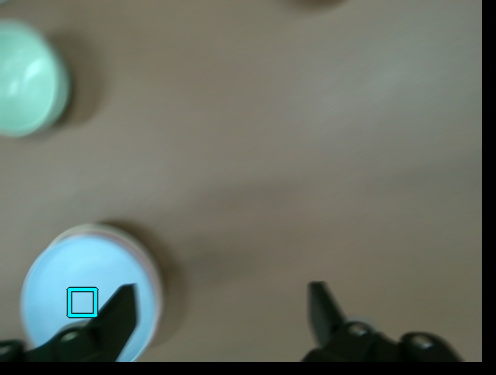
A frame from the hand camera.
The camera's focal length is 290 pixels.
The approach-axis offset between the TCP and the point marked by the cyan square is 241 mm.
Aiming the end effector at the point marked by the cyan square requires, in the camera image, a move down.
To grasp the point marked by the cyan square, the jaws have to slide left.
